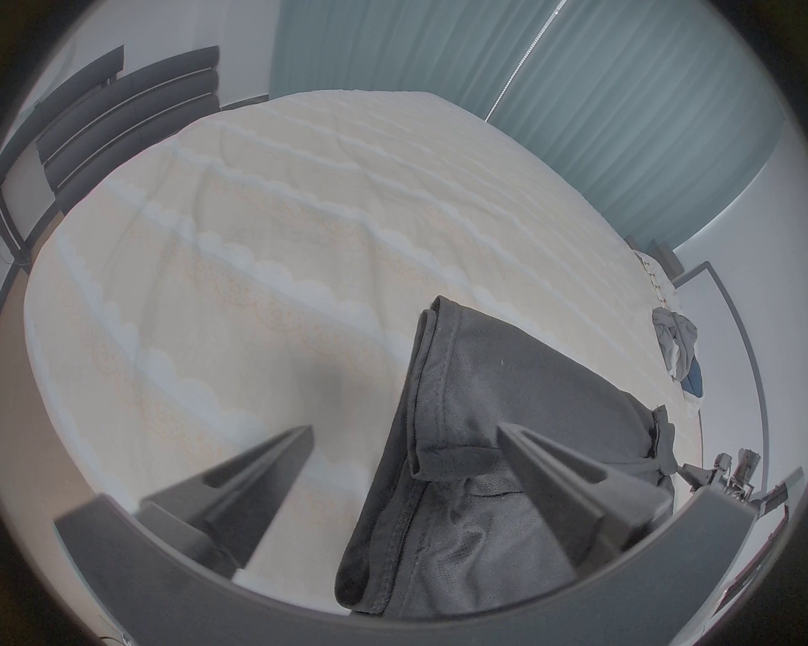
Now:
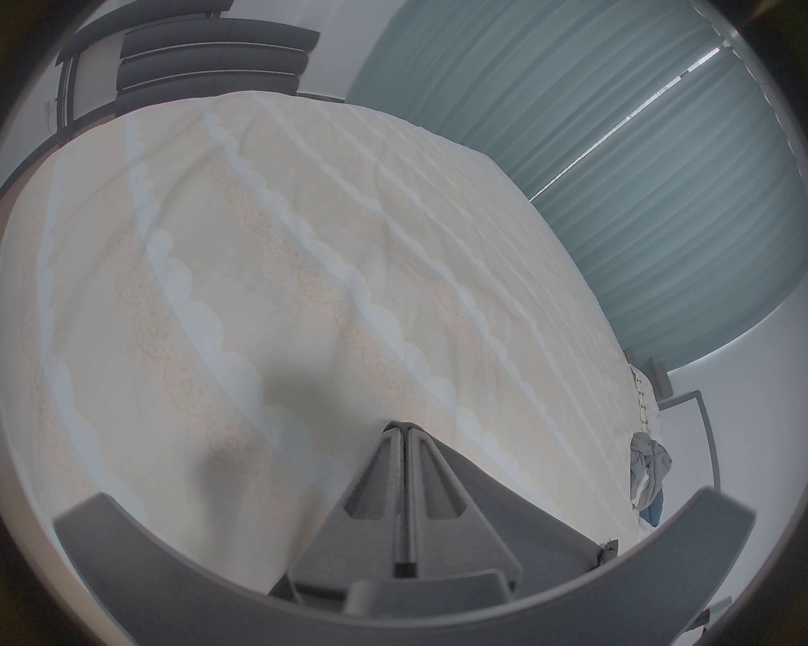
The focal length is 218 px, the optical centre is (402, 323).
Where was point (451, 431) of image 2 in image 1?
[473, 301]
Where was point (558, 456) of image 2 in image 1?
[575, 320]
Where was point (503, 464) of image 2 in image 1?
[525, 324]
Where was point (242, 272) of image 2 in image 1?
[283, 235]
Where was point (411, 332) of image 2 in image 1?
[417, 240]
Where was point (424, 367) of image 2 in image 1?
[436, 261]
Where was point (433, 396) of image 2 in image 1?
[450, 279]
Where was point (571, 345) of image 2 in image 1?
[560, 233]
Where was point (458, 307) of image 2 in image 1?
[446, 218]
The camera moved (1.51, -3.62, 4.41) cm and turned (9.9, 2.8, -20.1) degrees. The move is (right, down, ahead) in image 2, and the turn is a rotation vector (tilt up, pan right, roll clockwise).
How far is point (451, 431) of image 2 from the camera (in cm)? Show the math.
Same point in image 1: (473, 301)
Lens distortion: too large to triangulate
Estimated depth ≈ 12.4 cm
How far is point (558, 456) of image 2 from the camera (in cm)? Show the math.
Same point in image 1: (575, 320)
Lens distortion: too large to triangulate
Estimated depth ≈ 17.5 cm
